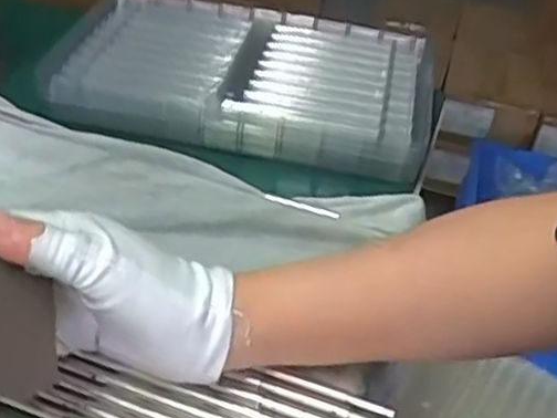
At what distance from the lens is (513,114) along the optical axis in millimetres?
1615

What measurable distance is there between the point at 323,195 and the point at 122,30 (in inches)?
8.70

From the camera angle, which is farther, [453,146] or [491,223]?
[453,146]

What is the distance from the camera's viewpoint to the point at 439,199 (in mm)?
1691

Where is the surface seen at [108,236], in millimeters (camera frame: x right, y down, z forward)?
(-73, 12, 335)

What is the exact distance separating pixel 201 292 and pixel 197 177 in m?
0.165

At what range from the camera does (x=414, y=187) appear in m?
0.553

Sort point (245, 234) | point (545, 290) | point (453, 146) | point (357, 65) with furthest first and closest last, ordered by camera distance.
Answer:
1. point (453, 146)
2. point (357, 65)
3. point (245, 234)
4. point (545, 290)

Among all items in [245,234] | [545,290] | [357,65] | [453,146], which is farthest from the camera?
[453,146]

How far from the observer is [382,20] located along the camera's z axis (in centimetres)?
171.8

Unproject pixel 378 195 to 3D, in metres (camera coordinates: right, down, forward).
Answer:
(0.065, -0.009, 0.519)

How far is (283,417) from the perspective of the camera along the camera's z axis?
37.7 centimetres

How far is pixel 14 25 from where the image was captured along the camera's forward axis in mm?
598

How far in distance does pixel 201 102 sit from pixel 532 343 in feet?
0.913

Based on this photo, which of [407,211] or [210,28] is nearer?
[407,211]

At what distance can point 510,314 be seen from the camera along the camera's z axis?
0.370m

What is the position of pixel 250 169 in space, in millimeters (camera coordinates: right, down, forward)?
(-19, -27, 533)

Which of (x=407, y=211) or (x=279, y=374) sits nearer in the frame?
(x=279, y=374)

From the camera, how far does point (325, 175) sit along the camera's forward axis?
550 mm

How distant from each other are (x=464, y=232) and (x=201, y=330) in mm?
132

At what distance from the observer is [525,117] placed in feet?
5.348

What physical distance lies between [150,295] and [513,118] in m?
1.422

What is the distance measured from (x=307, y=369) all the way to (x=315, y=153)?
7.56 inches
